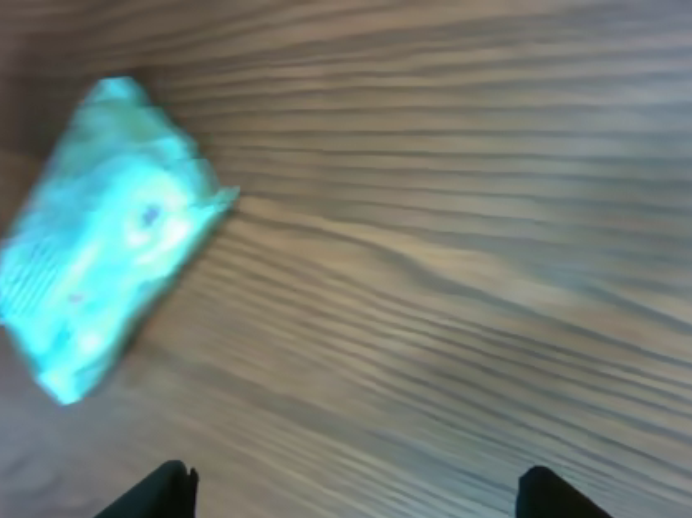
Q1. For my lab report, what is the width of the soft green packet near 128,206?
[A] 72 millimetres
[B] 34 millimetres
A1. A

